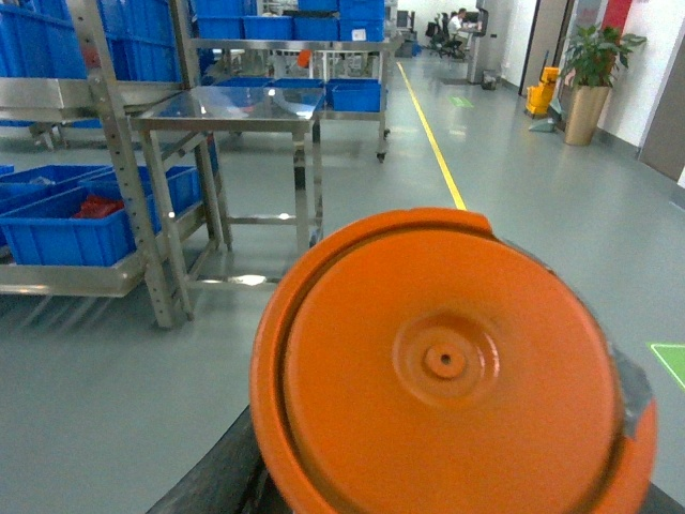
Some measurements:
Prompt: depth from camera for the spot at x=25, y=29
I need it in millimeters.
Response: I'd say 1065 millimeters.

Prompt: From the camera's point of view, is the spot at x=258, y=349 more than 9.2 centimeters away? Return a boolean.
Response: False

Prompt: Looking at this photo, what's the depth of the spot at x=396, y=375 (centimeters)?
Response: Its depth is about 7.2 centimeters.

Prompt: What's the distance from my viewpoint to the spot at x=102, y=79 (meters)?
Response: About 1.161 meters from the camera.

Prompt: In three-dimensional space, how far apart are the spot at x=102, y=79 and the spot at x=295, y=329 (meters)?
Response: roughly 1.380 meters

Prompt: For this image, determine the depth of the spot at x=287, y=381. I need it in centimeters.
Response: Somewhere near 6.9 centimeters.

